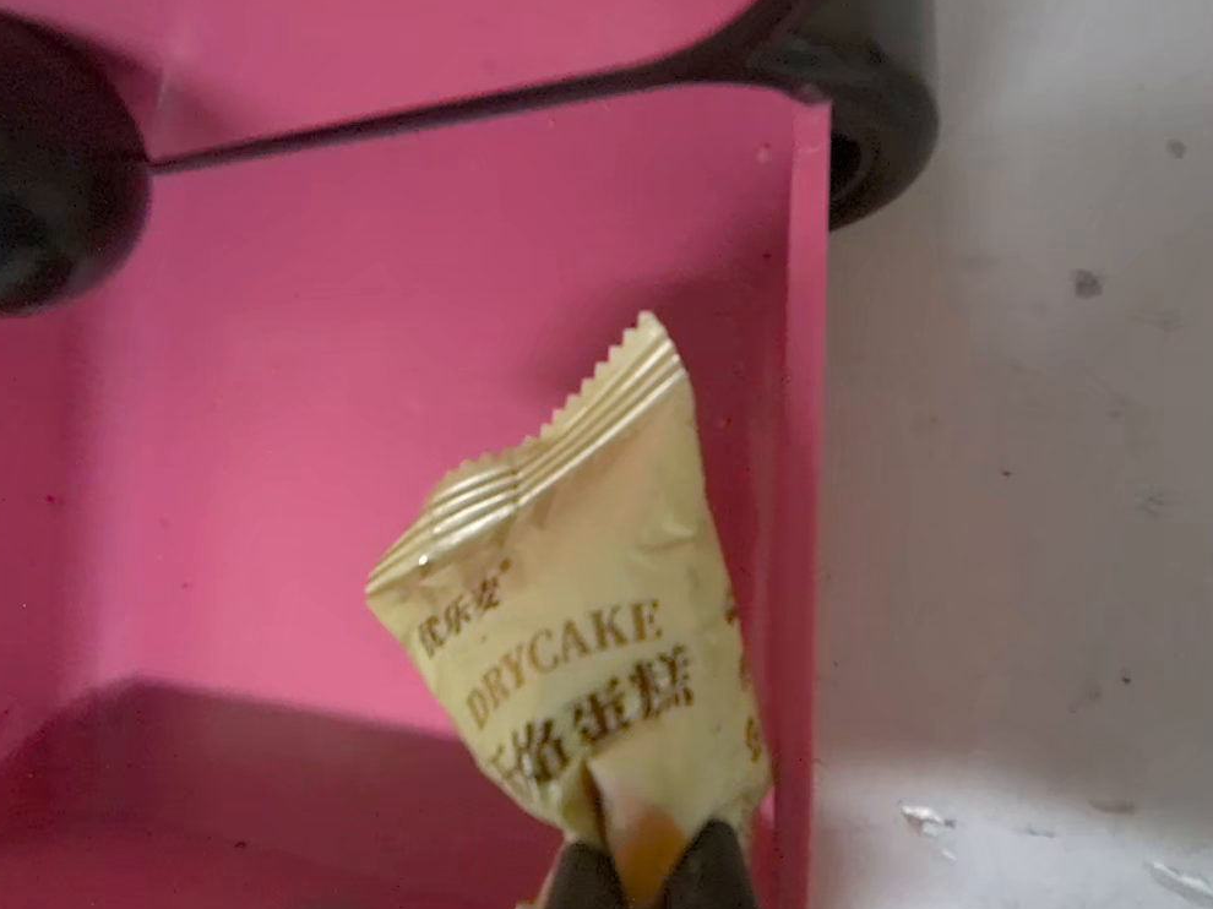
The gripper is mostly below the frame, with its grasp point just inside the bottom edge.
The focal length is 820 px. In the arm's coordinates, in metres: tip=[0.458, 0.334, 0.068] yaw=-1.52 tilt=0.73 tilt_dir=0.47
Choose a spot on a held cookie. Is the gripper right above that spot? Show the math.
Held cookie: pixel (587, 619)
Going straight down, the gripper lands at: (637, 890)
Gap right in the image ≈ -0.003 m
Gap up in the image ≈ 0.029 m
Image right, in the arm's axes = (cos(yaw), sin(yaw)) = (cos(-1.52), sin(-1.52)) = (0.051, -0.999)
Image up, in the arm's axes = (-sin(yaw), cos(yaw)) = (0.999, 0.051)
Move = gap right × image right + gap up × image up = -0.003 × (0.051, -0.999) + 0.029 × (0.999, 0.051) = (0.029, 0.004) m
Goal = tip + move = (0.458, 0.334) + (0.029, 0.004) = (0.487, 0.338) m
Distance to move = √(0.029² + 0.004²) = 0.029 m
Lined up (within 0.02 m)? 0.029 ≥ 0.02, so no
